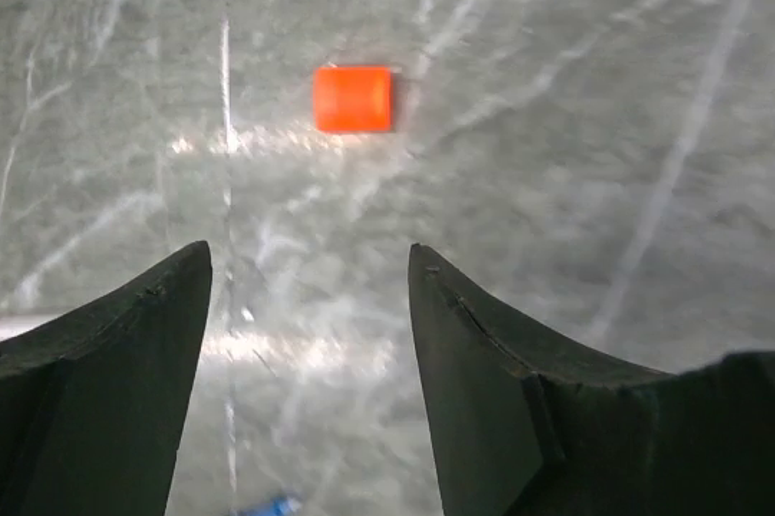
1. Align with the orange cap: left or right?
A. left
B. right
B
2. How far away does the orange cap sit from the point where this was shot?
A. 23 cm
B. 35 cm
A
